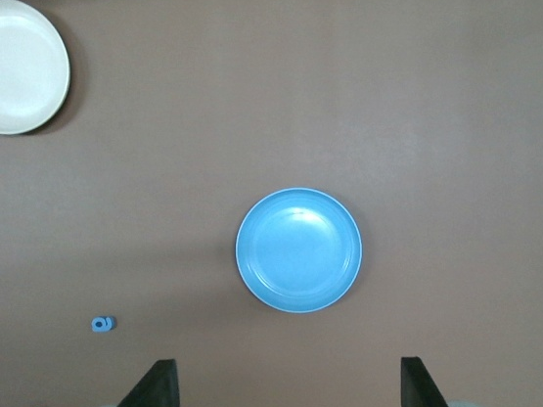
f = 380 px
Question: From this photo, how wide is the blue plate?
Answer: 0.199 m

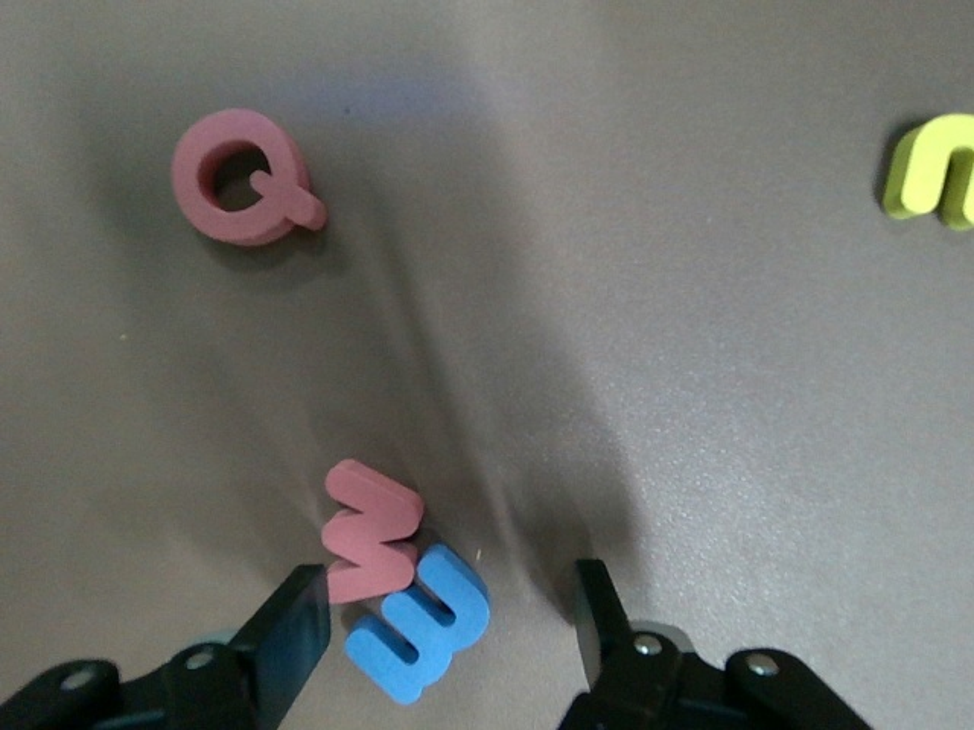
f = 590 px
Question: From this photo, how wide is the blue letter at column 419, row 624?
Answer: 0.022 m

